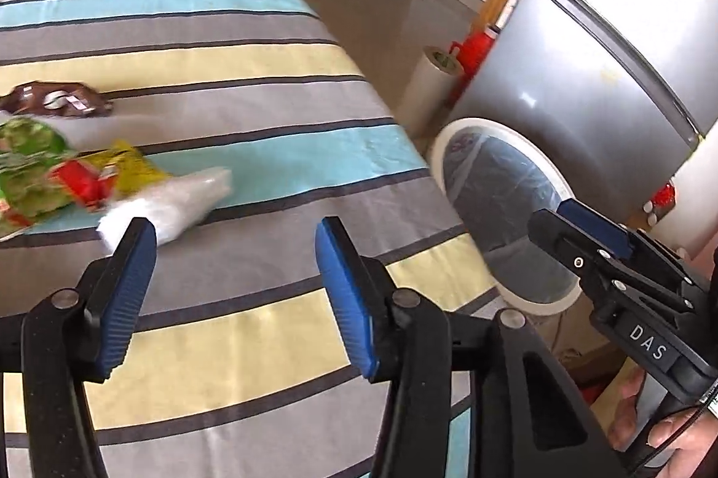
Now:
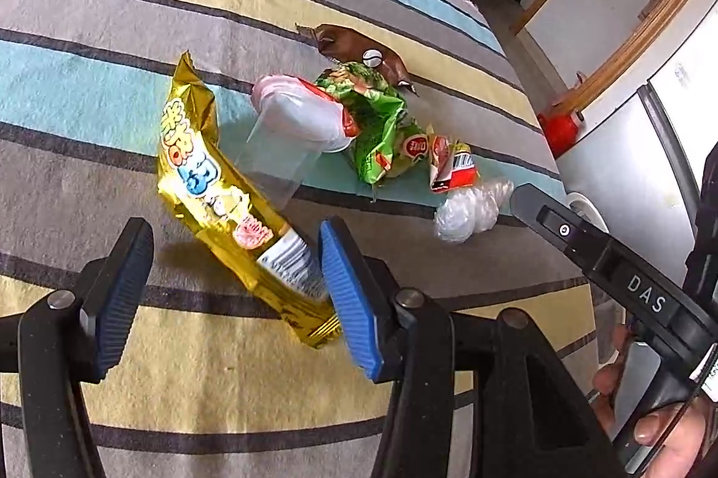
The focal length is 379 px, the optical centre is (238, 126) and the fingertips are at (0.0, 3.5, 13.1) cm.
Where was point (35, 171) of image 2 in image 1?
out of view
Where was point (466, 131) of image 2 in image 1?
[199, 124]
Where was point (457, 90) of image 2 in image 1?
[193, 82]
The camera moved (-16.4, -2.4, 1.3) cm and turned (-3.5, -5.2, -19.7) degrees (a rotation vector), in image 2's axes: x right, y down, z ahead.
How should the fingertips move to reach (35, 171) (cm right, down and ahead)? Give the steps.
Same point in image 1: out of view, so can't triangulate
Depth ≈ 12.8 cm
Right of the camera ≈ -7.7 cm
Down from the camera ≈ 1.7 cm
From the fingertips = (right, down, depth) - fingertips = (-7.7, 1.7, 12.8) - (0.0, 3.5, 13.1) = (-7.7, -1.8, -0.3) cm
Would the fingertips close on that exact spot? no
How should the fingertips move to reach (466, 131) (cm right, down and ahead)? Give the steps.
Same point in image 1: (199, 124)
Lens distortion: too large to triangulate
Depth ≈ 23.5 cm
Right of the camera ≈ 16.3 cm
Down from the camera ≈ 0.3 cm
From the fingertips = (right, down, depth) - fingertips = (16.3, 0.3, 23.5) - (0.0, 3.5, 13.1) = (16.3, -3.2, 10.4) cm
Would the fingertips close on that exact spot? no
